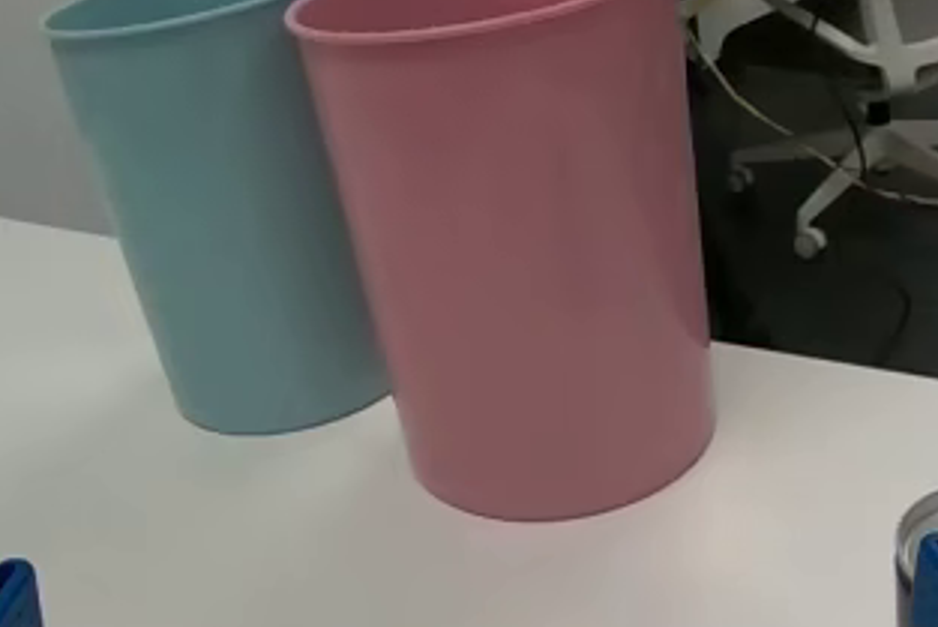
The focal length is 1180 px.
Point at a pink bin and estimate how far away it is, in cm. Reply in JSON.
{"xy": [519, 196], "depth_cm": 44.2}
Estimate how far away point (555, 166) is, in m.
0.439
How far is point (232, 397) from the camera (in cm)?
60.9
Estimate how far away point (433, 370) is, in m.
0.494
